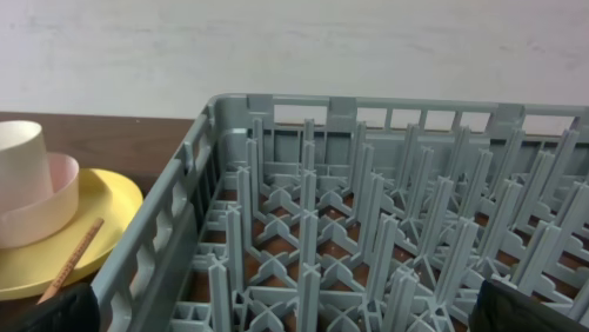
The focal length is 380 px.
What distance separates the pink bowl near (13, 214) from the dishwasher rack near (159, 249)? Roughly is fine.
about 0.16 metres
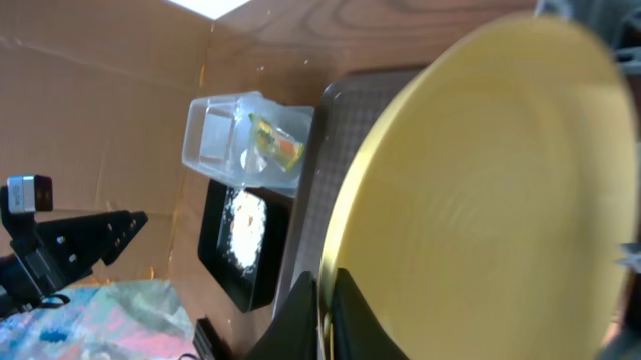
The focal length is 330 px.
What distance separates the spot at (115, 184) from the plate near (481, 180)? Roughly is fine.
about 1.00 metres
